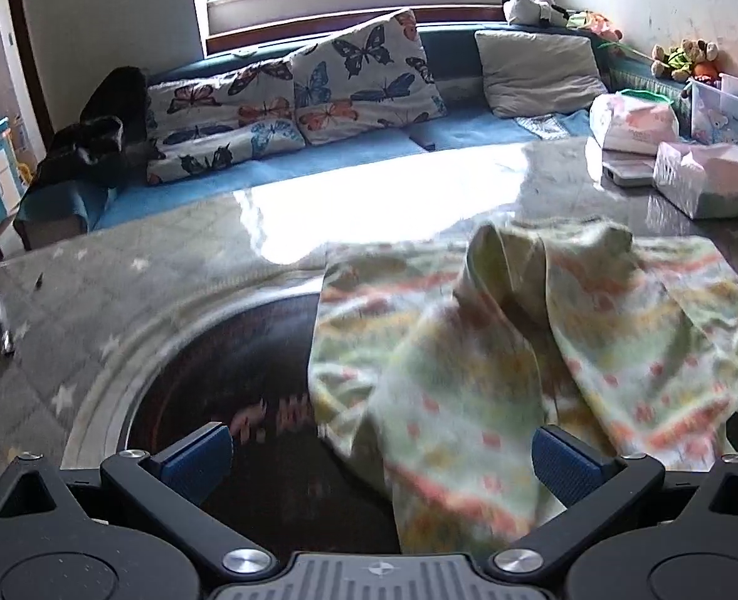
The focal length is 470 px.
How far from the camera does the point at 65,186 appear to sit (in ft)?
3.76

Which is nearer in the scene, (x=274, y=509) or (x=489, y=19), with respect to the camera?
(x=274, y=509)

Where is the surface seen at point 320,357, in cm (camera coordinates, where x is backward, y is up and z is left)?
(-29.3, -3.6, 3.1)

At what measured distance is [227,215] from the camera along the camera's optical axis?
0.48 m

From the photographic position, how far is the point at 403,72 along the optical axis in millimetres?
1713

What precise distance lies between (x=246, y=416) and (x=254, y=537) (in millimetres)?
79

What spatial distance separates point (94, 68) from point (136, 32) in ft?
0.78

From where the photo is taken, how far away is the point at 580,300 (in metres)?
0.28

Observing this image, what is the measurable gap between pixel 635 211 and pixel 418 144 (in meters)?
1.20

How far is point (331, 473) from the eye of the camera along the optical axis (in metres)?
0.23

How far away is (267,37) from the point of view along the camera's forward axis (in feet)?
6.32

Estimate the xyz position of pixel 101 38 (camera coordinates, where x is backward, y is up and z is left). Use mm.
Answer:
(-1527, 1128, 1154)

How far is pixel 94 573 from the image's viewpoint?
49 millimetres

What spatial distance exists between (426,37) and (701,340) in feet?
6.20

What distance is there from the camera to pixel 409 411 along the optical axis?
20.4cm

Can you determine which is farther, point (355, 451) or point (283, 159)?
point (283, 159)

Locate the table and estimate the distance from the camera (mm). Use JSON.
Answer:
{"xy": [393, 194], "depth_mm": 473}

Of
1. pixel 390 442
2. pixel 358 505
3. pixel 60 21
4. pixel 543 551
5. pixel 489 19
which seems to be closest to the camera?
pixel 543 551
